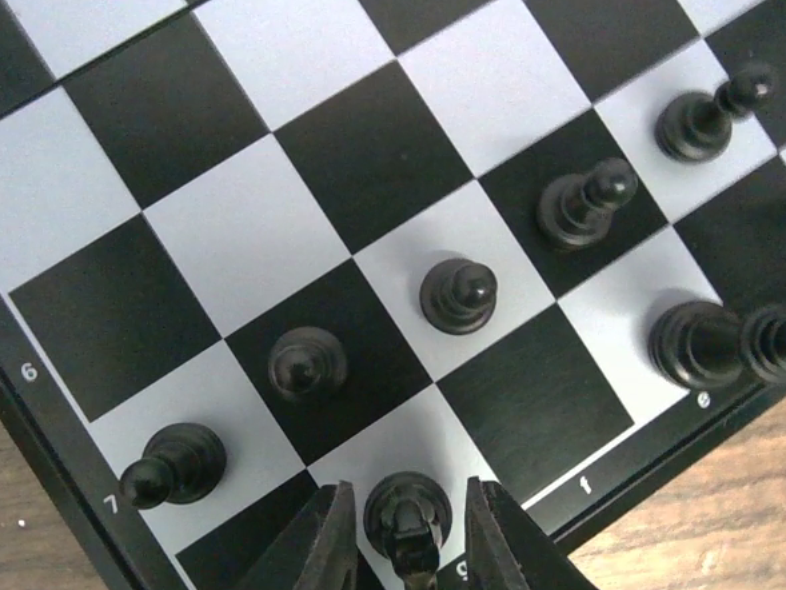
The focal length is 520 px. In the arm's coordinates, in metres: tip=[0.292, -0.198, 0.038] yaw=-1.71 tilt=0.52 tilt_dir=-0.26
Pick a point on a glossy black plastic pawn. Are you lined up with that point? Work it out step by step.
Glossy black plastic pawn: pixel (694, 126)
Going straight down, the gripper lands at: (411, 514)
Error right in the image ≈ 0.060 m
Error up in the image ≈ 0.076 m
Image right, in the arm's axes = (cos(yaw), sin(yaw)) = (cos(-1.71), sin(-1.71)) = (-0.139, -0.990)
Image up, in the arm's axes = (-sin(yaw), cos(yaw)) = (0.990, -0.139)
Move = error right * image right + error up * image up = 0.060 * (-0.139, -0.990) + 0.076 * (0.990, -0.139) = (0.067, -0.070) m
Target = tip + move = (0.292, -0.198) + (0.067, -0.070) = (0.359, -0.268) m
Length of the move = sqrt(0.067^2 + (-0.070)^2) = 0.097 m
Lined up (within 0.02 m)? 0.097 >= 0.02, so no
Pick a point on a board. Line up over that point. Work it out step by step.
Board: pixel (214, 175)
Going straight down, the gripper lands at: (411, 514)
Error right in the image ≈ -0.040 m
Error up in the image ≈ 0.067 m
Image right, in the arm's axes = (cos(yaw), sin(yaw)) = (cos(-1.71), sin(-1.71)) = (-0.139, -0.990)
Image up, in the arm's axes = (-sin(yaw), cos(yaw)) = (0.990, -0.139)
Move = error right * image right + error up * image up = -0.040 * (-0.139, -0.990) + 0.067 * (0.990, -0.139) = (0.072, 0.030) m
Target = tip + move = (0.292, -0.198) + (0.072, 0.030) = (0.364, -0.168) m
Length of the move = sqrt(0.072^2 + 0.030^2) = 0.078 m
Lined up already (within 0.02 m)? 0.078 >= 0.02, so no
